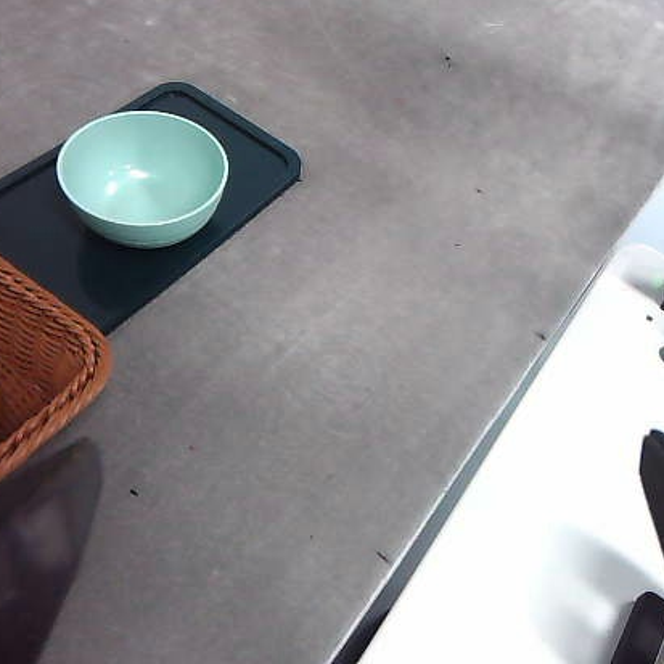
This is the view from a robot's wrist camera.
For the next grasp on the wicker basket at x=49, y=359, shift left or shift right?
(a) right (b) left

(b)

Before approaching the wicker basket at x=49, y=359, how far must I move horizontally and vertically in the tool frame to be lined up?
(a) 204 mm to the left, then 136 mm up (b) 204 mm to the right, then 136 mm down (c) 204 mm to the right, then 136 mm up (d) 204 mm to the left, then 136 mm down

(d)

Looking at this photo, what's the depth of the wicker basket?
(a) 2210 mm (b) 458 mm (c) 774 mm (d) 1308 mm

(b)

